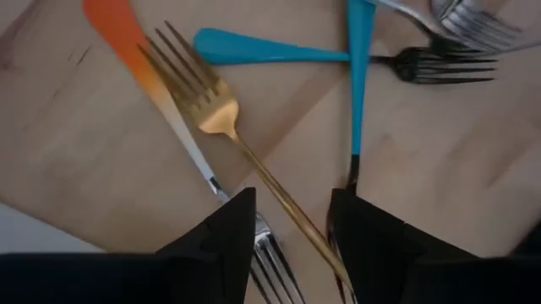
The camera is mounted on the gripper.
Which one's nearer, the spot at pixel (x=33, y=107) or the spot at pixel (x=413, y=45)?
The spot at pixel (x=33, y=107) is closer to the camera.
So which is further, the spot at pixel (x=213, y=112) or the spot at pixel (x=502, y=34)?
I'd go with the spot at pixel (x=502, y=34).
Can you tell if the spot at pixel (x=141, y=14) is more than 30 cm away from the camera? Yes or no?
no
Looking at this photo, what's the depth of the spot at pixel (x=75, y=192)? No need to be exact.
15 cm or so.
